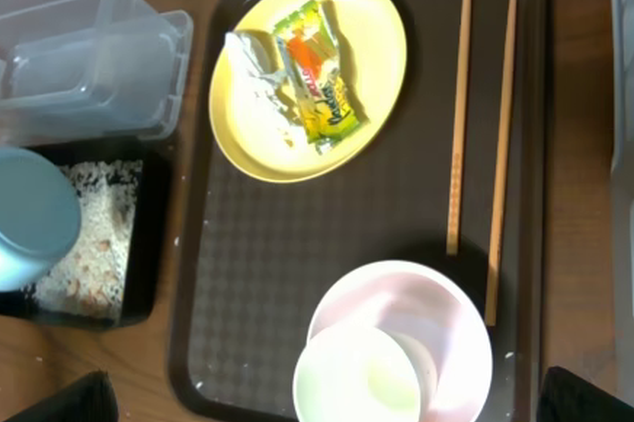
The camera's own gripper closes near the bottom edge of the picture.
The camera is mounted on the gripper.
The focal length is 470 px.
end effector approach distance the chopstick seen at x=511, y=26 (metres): 0.30
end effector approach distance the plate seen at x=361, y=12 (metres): 0.35
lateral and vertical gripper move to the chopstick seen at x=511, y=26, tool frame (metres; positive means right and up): (0.14, 0.07)
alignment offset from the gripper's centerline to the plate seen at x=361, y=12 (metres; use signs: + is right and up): (0.03, 0.08)
